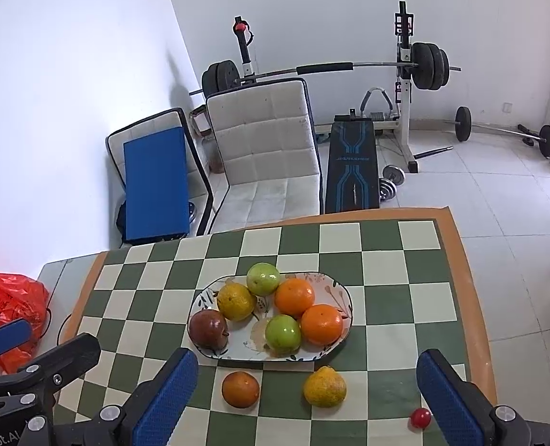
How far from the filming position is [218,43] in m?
1.893

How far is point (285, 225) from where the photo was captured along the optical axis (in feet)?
2.047

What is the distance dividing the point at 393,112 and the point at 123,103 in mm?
1794

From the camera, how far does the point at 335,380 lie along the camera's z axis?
13.28 inches

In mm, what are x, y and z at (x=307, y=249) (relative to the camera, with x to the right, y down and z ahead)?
(63, 52, 567)

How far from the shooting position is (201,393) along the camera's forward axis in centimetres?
40.9

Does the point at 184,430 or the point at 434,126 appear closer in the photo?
the point at 184,430

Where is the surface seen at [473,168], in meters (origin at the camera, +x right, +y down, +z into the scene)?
(1.374, -0.448, 1.725)

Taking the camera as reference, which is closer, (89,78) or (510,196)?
(89,78)

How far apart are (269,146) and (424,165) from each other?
122.9 centimetres

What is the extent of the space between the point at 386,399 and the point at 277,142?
1019 mm

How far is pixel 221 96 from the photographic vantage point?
1.076 metres

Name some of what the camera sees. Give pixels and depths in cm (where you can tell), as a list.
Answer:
- red plastic bag [3, 309]
- flowered oval plate [340, 291]: 45.6 cm
- yellow-green citrus [325, 386]: 33.0 cm
- dark red apple [208, 326]: 41.9 cm

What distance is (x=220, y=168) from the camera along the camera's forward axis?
7.382 ft

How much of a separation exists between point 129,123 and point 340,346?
147.1 centimetres

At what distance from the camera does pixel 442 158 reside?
6.090ft

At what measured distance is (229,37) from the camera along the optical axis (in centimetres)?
185.7

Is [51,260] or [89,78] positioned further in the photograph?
[89,78]
